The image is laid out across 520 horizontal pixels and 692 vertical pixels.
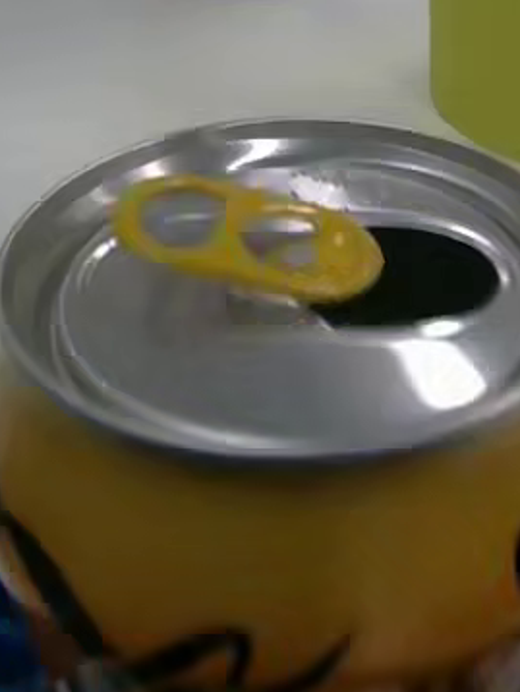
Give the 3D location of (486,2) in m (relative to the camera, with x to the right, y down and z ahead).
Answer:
(0.092, -0.139, 0.291)

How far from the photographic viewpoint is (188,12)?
47.0cm

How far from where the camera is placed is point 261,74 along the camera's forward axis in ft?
1.317

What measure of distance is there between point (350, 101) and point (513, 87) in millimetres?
94

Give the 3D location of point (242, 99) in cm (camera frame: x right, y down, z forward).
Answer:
(-0.9, -12.5, 37.8)

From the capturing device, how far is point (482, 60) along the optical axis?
31.0 centimetres

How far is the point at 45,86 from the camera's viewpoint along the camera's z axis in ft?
1.294

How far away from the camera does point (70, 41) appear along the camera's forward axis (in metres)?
0.440

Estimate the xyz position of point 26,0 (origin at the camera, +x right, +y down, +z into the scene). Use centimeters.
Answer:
(-15.5, -22.9, 49.2)

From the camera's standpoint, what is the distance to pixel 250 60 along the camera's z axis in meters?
0.415

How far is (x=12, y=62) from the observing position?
416 mm

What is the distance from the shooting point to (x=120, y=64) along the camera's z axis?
41.3cm

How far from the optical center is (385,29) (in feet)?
1.439
